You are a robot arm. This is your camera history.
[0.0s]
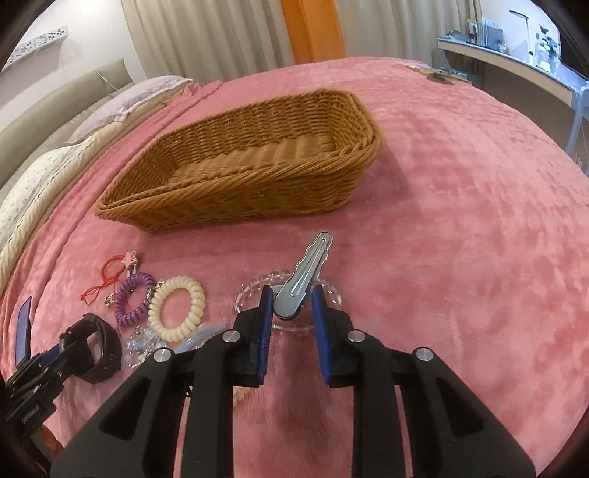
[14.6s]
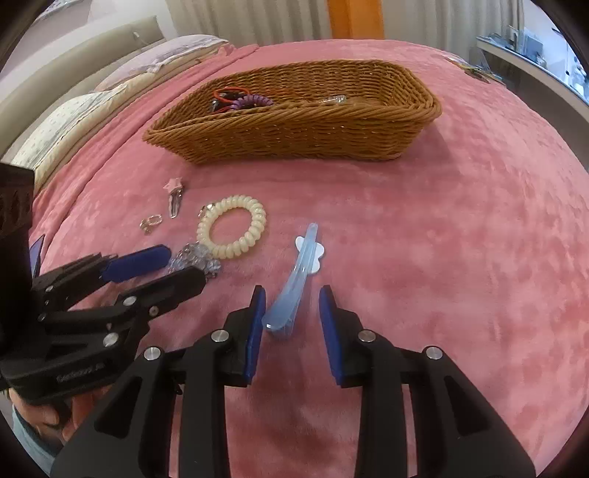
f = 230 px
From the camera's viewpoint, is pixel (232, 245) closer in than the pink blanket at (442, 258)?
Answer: nope
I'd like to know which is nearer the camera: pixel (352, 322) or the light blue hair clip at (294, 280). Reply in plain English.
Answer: Pretty sure it's pixel (352, 322).
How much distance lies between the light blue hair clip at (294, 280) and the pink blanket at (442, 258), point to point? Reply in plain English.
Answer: About 9.5 cm.
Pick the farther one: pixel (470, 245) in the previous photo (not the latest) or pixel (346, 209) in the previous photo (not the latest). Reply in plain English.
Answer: The farther one is pixel (346, 209) in the previous photo (not the latest).
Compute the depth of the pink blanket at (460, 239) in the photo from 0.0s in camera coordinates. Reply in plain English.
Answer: About 13.6 cm.
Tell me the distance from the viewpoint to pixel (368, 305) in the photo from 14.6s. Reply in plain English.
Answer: It's about 11.6 cm away.
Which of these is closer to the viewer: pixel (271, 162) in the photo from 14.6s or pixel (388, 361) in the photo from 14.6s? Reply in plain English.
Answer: Looks like pixel (388, 361) in the photo from 14.6s.
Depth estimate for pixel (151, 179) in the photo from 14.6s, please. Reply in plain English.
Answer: Close to 24.2 cm.
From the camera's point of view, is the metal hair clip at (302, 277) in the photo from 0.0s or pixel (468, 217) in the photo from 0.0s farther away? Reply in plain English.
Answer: Looks like pixel (468, 217) in the photo from 0.0s.
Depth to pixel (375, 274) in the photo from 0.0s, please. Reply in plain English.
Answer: About 13.8 cm.
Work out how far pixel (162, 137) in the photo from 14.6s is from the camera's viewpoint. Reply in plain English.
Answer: Estimated at 17.2 cm.
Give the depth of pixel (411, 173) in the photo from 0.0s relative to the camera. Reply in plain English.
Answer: The camera is 19.4 cm from pixel (411, 173) in the photo from 0.0s.
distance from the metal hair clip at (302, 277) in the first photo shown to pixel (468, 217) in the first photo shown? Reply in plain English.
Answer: Roughly 14.6 cm.
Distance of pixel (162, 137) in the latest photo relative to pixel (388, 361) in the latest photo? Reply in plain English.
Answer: Straight line: 23.3 cm.
